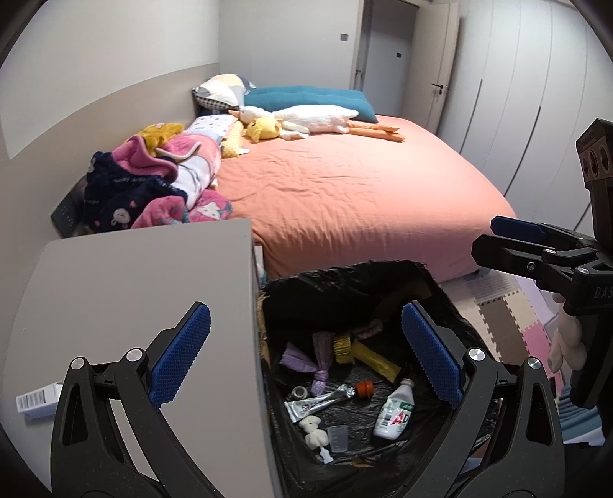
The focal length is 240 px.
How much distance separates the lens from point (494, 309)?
1.05 m

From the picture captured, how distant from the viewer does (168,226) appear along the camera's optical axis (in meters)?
0.33

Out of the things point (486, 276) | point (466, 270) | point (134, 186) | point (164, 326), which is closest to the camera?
point (164, 326)

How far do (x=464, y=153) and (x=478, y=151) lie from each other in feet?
0.69

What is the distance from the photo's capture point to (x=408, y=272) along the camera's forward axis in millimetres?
416

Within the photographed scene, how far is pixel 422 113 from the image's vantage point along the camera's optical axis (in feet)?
7.51

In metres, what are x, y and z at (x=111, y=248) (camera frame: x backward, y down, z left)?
(-0.289, 0.008, 0.322)

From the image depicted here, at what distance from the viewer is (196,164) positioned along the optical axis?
682 mm

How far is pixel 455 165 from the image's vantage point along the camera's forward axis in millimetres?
1248

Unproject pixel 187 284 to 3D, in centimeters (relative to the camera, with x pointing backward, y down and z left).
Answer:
(-26.3, 5.1, 14.8)

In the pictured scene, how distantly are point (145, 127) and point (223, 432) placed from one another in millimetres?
1057

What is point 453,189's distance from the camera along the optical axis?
104.4cm

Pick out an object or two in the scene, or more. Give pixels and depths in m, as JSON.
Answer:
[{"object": "purple wrapper", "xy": [320, 375], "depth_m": 0.440}, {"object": "white bottle", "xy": [393, 414], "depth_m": 0.361}, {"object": "squeezed tube", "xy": [318, 400], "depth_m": 0.408}, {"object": "black-lined trash bin", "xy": [449, 308], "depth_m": 0.346}]

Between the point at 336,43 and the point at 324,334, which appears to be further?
the point at 336,43

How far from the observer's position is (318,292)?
0.41 metres

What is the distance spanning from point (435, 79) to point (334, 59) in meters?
1.16

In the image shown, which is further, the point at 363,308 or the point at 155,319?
the point at 363,308

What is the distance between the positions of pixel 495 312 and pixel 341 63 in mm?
2826
